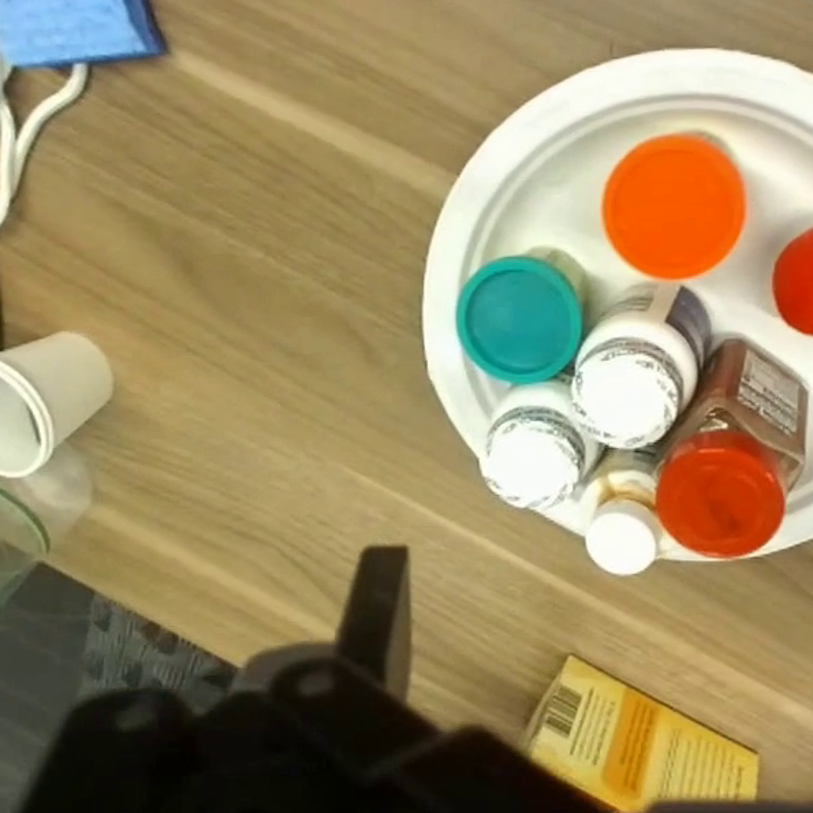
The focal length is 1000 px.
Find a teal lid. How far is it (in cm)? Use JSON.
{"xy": [521, 319], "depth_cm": 39.6}
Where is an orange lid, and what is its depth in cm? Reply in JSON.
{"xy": [672, 193], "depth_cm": 35.3}
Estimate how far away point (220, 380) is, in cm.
51.7
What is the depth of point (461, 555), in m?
0.521
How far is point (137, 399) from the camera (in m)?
0.539
